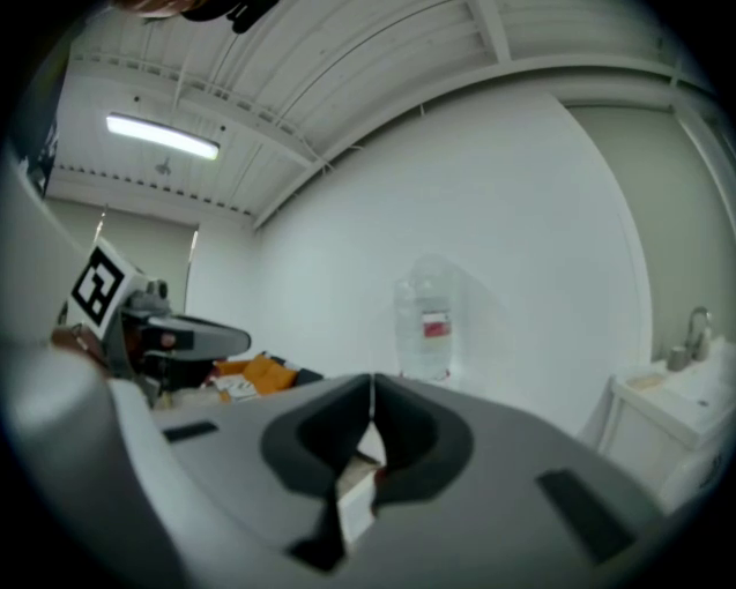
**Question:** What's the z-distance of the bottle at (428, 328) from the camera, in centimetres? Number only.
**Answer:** 64.3

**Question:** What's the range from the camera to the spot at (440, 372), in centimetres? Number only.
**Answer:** 65.1

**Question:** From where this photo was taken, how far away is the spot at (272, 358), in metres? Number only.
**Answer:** 1.937

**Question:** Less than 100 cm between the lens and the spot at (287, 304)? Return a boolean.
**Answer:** False

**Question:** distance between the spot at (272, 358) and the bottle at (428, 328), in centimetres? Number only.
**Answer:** 202.9

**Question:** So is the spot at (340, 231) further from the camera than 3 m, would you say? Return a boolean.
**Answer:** False

